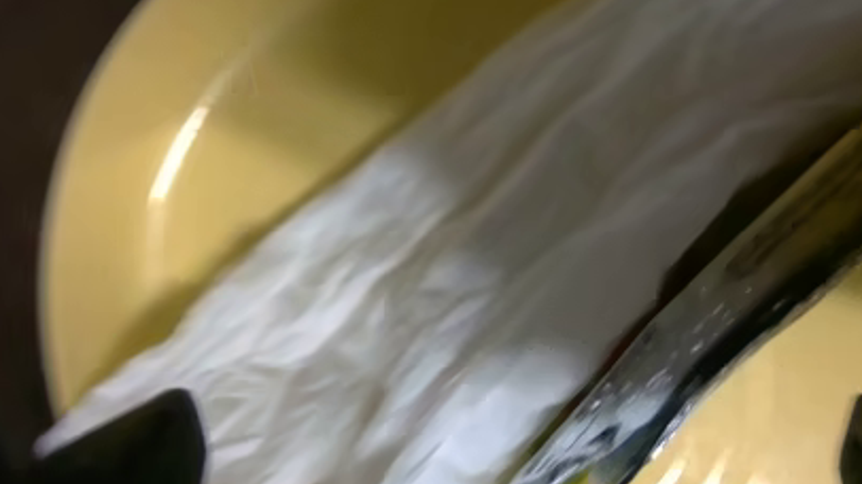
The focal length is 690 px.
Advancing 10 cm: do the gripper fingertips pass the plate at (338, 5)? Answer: Yep.
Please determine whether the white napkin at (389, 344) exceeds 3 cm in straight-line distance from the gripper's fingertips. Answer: Yep.
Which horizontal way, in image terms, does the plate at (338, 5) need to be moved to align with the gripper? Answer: Right.
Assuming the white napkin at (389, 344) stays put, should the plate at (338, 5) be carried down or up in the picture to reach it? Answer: Down.
